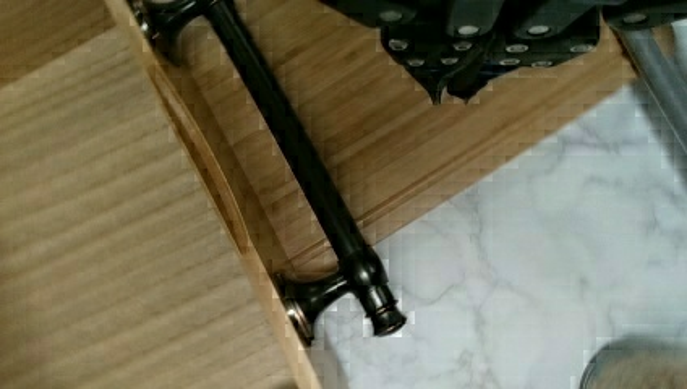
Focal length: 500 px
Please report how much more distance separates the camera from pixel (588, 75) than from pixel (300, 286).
8.2 centimetres

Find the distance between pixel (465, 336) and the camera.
39.1 centimetres

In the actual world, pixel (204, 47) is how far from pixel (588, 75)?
30.8 centimetres

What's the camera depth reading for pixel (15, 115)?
40.9 centimetres

